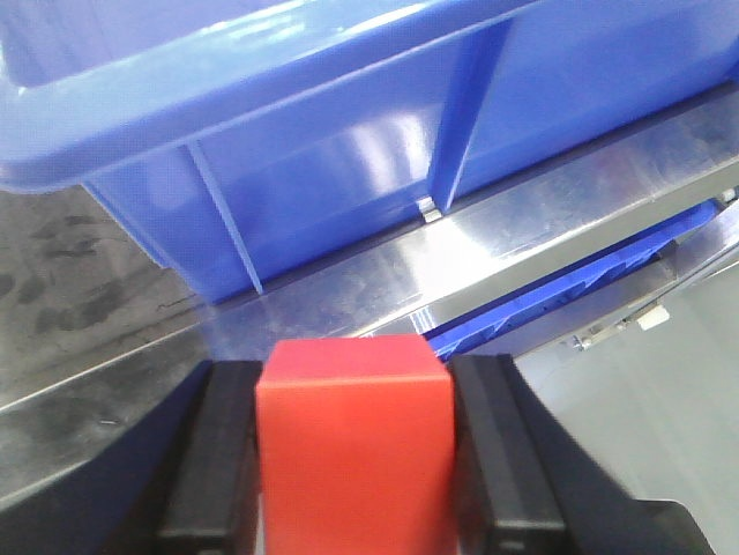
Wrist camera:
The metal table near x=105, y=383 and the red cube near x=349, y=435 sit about 18.8 centimeters from each other.
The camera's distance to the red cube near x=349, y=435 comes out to 9.7 centimeters.
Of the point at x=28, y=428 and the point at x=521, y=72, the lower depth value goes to the point at x=521, y=72.
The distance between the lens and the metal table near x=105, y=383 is 24.9 centimeters.
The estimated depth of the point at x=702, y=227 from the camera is 71.9 centimeters.
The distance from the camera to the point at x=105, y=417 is 24.4 centimeters.
